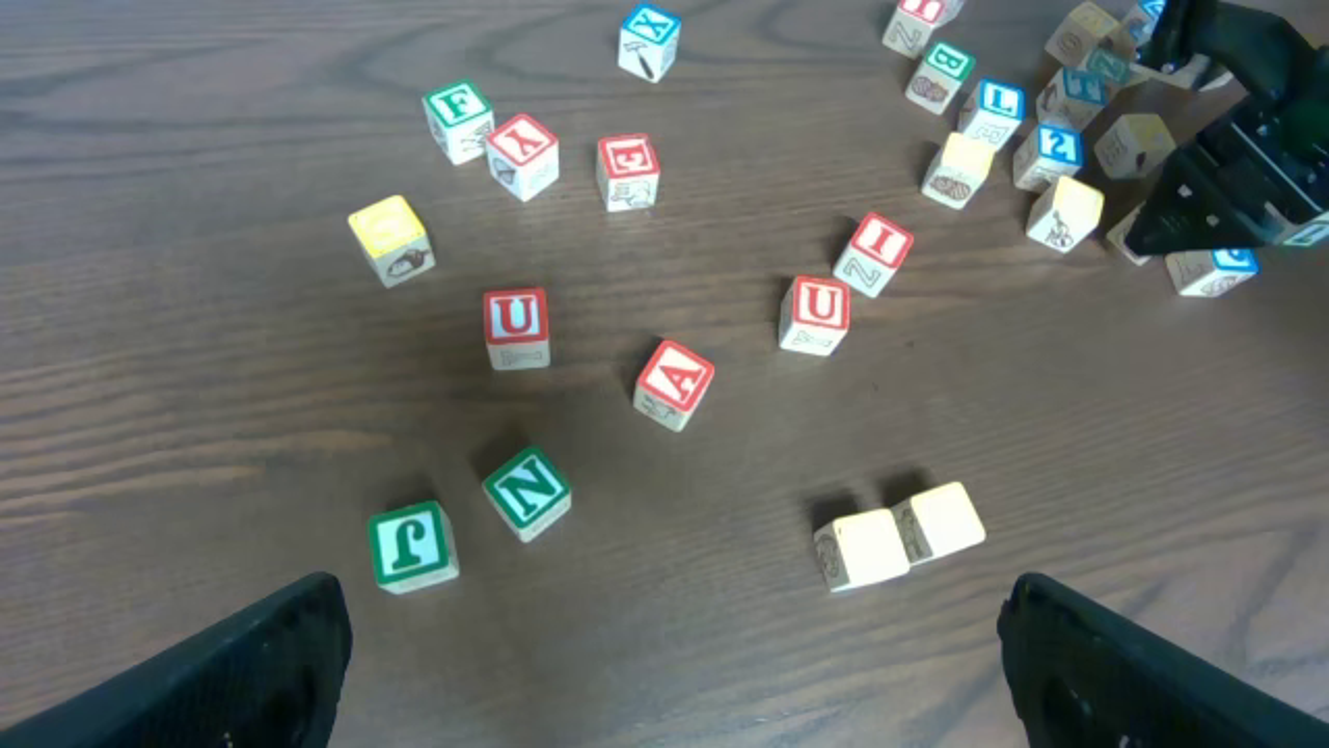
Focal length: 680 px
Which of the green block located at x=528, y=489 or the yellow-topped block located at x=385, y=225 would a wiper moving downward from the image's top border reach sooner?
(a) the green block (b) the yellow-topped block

(b)

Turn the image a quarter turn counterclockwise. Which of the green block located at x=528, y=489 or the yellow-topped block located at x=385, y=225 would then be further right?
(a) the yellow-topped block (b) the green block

(b)

